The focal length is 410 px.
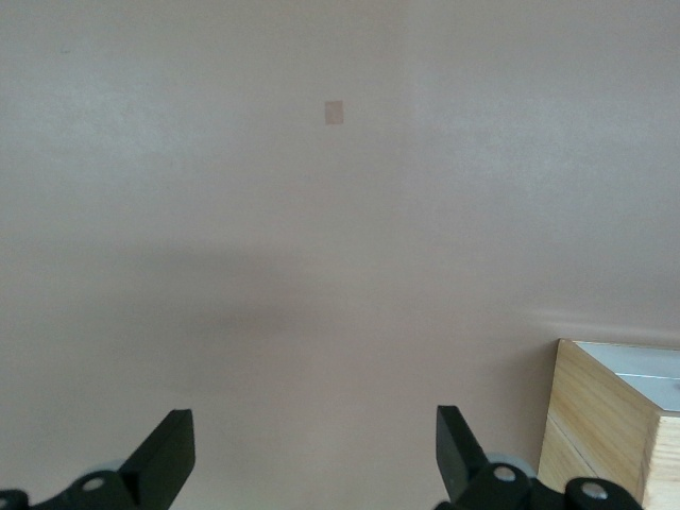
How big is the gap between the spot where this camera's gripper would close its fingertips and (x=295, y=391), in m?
0.476

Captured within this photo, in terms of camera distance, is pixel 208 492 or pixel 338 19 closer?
pixel 338 19

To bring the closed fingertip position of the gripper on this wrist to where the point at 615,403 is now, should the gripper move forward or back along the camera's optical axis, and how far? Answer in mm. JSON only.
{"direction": "forward", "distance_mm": 280}

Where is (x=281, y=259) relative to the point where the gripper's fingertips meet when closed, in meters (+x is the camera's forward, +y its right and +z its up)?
(0.418, -0.078, 0.062)

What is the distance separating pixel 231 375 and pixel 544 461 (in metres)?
0.475

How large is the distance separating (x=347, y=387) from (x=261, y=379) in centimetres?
12.9

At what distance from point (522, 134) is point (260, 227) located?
370 mm

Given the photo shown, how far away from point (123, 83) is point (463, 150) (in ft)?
1.531

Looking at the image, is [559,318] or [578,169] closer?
[578,169]

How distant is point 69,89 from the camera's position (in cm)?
56.1

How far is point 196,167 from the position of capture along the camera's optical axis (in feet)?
1.863

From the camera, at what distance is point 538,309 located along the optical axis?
0.569 meters

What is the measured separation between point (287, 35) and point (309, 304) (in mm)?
361

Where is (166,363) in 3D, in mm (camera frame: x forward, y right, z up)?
(623, -269, -159)

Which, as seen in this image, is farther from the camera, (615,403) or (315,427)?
(315,427)

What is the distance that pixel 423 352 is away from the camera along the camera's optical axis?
0.592 meters

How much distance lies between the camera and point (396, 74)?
0.529 metres

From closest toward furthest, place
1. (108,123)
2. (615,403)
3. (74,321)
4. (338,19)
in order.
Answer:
(615,403), (338,19), (108,123), (74,321)

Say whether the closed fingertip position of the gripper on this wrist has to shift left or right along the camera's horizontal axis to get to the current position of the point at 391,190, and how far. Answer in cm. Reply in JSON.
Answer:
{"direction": "right", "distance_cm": 7.5}

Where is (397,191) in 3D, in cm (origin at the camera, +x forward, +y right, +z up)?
(55.5, 7.3, 9.1)

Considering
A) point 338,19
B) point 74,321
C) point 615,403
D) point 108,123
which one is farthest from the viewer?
point 74,321

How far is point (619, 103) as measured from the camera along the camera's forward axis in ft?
1.693

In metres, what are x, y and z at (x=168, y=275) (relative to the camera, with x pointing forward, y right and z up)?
(0.598, -0.255, -0.024)

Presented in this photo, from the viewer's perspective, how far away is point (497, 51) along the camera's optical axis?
1.694 feet

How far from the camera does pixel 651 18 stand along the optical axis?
1.633 ft

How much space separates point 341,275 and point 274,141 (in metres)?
0.204

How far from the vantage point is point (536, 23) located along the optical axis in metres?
0.507
